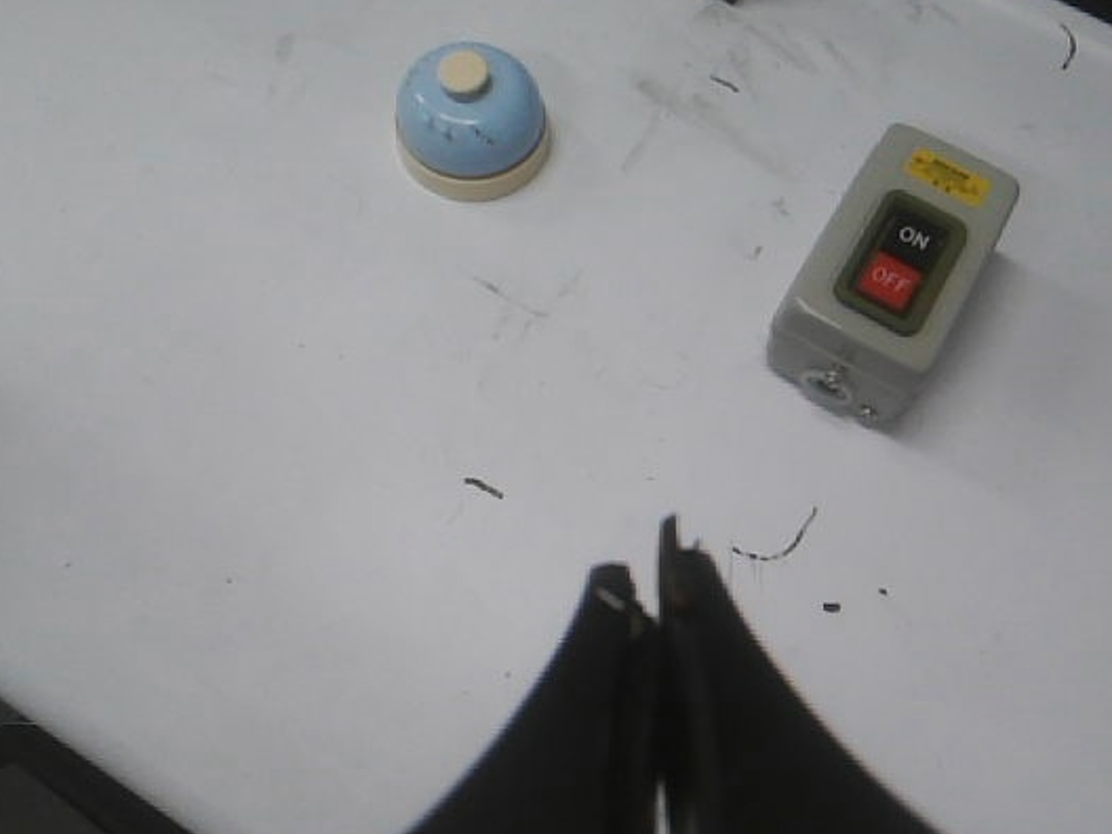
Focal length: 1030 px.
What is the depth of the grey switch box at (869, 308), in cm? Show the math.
Actual size: about 10.7 cm
Opposite edges: (821, 402), (953, 148)
Apparent size = sqrt((953 - 821)^2 + (402 - 148)^2) = 286 px
Distance = focal length * actual size / apparent size = 1030 * 10.7 / 286 = 38.5 cm
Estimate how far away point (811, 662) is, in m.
0.36
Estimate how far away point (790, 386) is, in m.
0.40
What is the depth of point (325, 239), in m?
0.41
